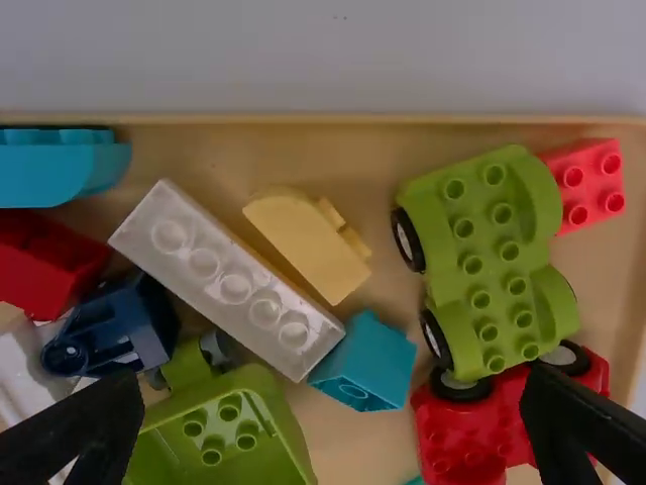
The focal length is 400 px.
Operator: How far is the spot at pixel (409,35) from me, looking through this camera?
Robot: Approximately 0.159 m.
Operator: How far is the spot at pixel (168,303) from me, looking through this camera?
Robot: Approximately 0.168 m.
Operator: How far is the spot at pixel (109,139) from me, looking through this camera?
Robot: Approximately 0.144 m.
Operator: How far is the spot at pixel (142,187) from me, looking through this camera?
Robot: Approximately 0.161 m.
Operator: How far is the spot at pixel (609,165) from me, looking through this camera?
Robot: Approximately 0.165 m.
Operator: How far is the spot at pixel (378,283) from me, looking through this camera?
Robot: Approximately 0.185 m.
